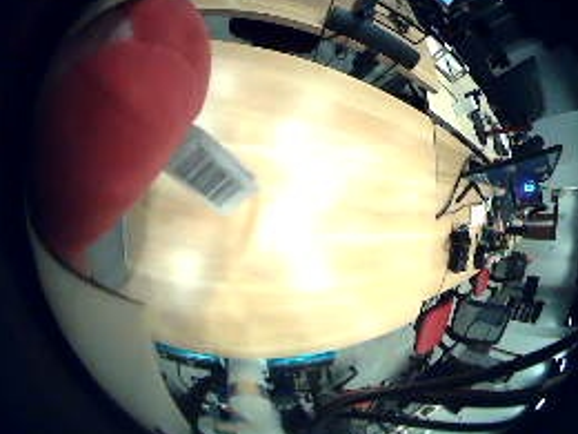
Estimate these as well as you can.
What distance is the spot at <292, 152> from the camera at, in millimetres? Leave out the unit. 326
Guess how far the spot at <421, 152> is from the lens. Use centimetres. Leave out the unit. 38.6
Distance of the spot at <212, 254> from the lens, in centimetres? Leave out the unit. 32.4
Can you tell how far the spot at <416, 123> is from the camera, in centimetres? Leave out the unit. 37.3
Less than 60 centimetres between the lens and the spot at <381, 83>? nope
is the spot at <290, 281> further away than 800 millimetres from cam nope
